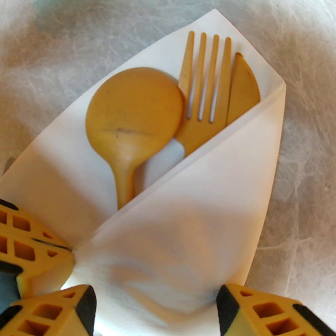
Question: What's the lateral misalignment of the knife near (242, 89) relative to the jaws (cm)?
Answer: 3.7 cm right

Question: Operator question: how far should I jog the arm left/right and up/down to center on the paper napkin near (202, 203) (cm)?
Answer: 1.8 cm right, then 3.7 cm up

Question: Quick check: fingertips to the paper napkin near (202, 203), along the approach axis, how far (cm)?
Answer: About 1.5 cm

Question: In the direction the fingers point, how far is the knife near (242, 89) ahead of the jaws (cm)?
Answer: About 3.3 cm

